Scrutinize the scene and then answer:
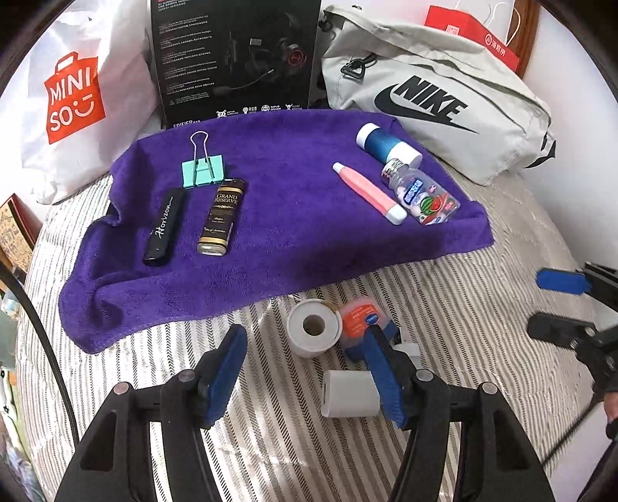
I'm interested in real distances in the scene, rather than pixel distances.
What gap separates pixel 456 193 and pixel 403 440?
0.728 ft

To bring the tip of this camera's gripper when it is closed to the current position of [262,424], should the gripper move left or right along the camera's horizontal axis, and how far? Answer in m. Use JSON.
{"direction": "left", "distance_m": 0.026}

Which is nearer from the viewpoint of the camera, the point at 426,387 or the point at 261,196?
the point at 426,387

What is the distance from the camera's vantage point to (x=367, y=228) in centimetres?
19.3

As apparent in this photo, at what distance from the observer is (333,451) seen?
0.11 metres

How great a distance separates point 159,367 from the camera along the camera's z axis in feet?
0.41

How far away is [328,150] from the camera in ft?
0.82

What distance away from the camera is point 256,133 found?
241 millimetres

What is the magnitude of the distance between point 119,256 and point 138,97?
8.32 inches

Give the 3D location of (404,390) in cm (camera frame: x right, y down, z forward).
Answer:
(3.3, 4.1, 6.7)

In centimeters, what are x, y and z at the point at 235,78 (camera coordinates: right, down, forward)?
(-9.2, -24.6, 22.5)

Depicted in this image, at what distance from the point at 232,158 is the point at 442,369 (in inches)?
10.86

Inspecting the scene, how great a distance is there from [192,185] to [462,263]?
0.27 m

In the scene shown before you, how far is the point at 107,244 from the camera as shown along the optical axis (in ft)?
0.43

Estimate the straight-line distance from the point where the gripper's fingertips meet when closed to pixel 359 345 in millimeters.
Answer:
34

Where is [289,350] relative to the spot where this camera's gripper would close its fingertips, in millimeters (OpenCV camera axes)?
(-10, 18, 13)

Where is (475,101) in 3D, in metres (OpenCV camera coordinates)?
(0.219, -0.215, 0.187)

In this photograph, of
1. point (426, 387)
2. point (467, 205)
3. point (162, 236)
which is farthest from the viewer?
point (467, 205)

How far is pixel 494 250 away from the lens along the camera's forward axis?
0.667 ft

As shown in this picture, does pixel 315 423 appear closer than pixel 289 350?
Yes

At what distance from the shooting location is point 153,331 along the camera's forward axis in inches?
5.43

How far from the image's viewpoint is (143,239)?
0.544 feet

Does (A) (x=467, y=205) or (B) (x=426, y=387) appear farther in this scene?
(A) (x=467, y=205)

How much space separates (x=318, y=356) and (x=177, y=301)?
94 millimetres

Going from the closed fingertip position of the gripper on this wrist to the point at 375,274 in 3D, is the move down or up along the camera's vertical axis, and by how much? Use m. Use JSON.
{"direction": "up", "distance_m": 0.030}

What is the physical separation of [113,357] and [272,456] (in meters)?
0.13

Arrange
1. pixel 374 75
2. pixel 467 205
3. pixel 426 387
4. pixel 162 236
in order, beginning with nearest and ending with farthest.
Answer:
pixel 426 387 → pixel 162 236 → pixel 467 205 → pixel 374 75
